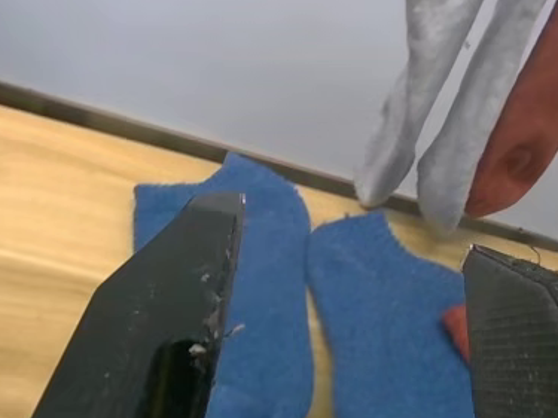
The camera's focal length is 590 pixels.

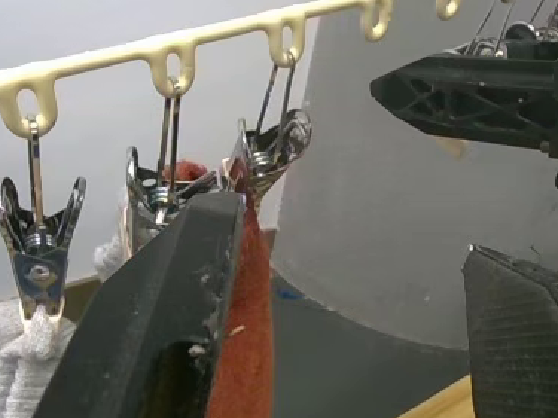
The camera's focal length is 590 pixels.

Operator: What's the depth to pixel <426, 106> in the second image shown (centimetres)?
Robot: 19.8
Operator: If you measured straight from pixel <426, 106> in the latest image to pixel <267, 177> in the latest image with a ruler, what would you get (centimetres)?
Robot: 6.9
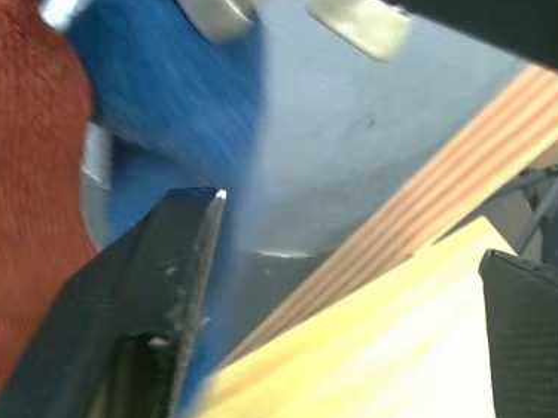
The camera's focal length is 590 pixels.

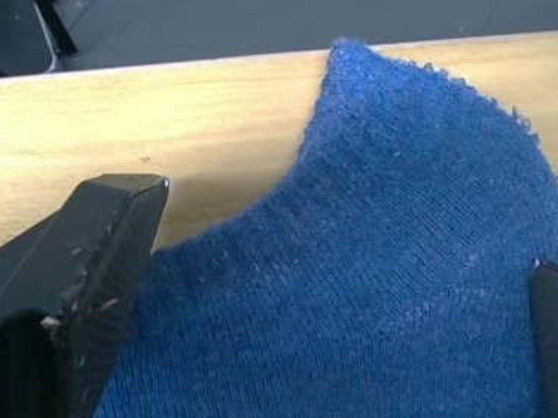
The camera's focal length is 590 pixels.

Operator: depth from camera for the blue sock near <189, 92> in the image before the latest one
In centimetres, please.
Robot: 10.3
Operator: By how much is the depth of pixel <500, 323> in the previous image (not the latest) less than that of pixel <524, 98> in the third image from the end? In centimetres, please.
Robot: 6.8
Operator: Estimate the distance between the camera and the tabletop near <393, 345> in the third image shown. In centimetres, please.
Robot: 37.1
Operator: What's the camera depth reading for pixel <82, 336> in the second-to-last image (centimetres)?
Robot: 6.4
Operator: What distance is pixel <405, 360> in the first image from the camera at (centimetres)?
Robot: 27.0
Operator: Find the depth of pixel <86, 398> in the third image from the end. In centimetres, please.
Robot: 6.2
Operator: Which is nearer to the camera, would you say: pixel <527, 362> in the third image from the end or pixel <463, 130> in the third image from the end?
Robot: pixel <527, 362> in the third image from the end
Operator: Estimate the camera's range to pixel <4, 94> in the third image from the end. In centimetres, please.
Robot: 12.4
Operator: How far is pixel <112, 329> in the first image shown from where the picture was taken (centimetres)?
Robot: 6.3
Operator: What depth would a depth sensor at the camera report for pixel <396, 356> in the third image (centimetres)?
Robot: 36.4
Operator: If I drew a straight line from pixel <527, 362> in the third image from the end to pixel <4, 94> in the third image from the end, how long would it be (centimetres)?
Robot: 11.0
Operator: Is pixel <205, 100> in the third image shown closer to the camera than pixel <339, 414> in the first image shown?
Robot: yes
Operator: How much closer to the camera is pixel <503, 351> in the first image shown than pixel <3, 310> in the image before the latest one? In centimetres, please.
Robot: 3.6
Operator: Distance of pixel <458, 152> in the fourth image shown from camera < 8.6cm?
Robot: no
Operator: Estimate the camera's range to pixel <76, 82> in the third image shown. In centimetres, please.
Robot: 9.6
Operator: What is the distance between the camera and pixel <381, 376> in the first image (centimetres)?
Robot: 26.2
